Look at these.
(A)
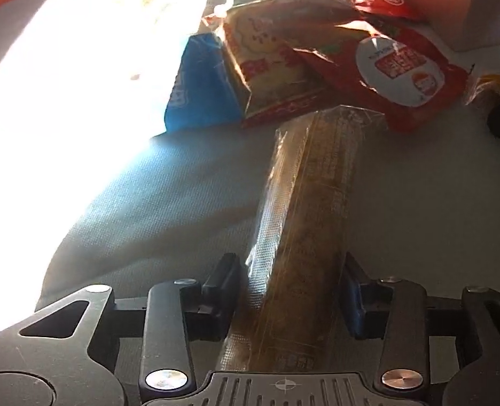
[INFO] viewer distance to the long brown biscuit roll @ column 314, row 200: 13.6 cm
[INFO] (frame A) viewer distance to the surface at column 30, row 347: 6.7 cm
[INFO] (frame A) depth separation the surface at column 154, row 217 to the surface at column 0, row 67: 8.4 cm
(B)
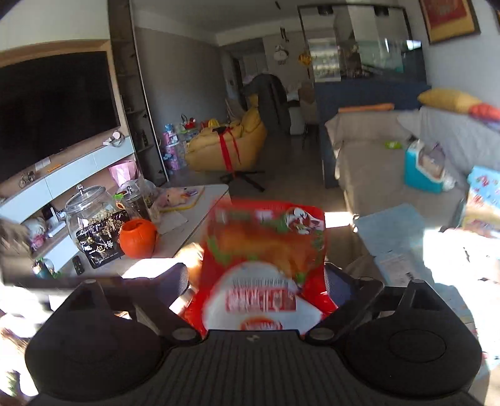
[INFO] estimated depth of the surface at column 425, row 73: 123.6 cm
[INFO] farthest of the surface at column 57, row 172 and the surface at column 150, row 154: the surface at column 150, row 154
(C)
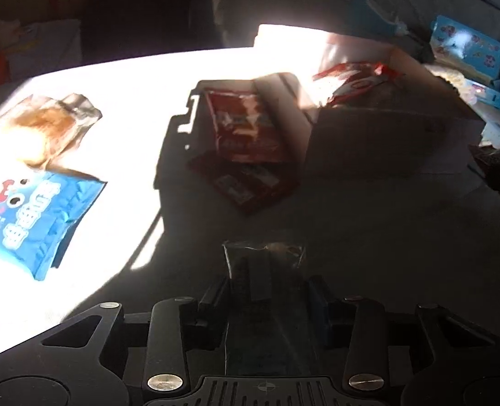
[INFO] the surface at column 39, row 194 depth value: 21.2 cm
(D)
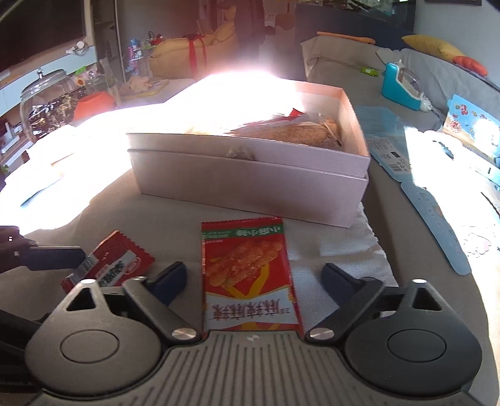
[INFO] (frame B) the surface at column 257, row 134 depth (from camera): 191.6 cm
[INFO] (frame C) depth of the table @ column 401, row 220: 26.2 cm
